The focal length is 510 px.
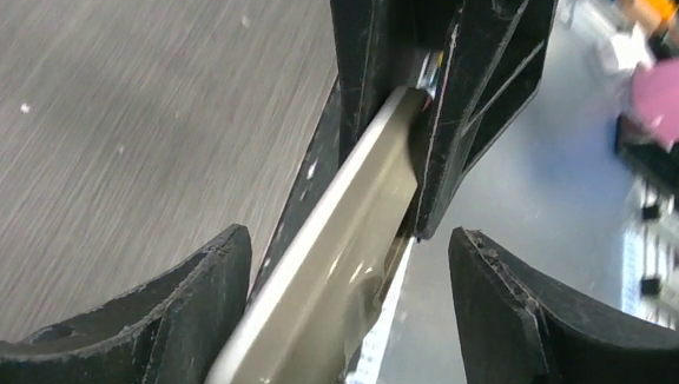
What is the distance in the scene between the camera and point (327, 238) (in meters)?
0.12

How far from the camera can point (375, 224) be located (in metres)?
0.14

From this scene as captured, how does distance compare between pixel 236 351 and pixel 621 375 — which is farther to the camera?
pixel 236 351

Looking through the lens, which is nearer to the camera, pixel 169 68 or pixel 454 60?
pixel 454 60

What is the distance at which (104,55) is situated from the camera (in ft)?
1.23

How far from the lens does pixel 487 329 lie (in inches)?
4.18

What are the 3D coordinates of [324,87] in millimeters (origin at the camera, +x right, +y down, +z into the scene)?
(-13, -98, 473)

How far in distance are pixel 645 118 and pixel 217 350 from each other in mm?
852

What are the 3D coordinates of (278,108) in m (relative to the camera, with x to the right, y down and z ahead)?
(-0.052, -0.072, 0.441)

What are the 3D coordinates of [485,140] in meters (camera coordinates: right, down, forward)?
(0.054, -0.019, 0.183)

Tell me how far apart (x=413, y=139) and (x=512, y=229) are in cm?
43.7

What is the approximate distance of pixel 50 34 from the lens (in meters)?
0.36

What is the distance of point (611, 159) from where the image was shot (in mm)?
710

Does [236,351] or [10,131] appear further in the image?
[10,131]

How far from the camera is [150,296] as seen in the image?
95 millimetres

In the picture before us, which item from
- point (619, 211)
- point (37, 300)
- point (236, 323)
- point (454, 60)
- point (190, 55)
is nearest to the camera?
point (236, 323)

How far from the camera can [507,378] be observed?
0.09 m

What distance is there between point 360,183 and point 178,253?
0.26 m

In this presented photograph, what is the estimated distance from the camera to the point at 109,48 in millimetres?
377

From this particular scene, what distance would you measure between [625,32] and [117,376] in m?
0.96

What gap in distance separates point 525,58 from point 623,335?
12.4 cm

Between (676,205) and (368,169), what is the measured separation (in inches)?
32.12

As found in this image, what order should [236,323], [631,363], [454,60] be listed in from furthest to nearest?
1. [454,60]
2. [236,323]
3. [631,363]
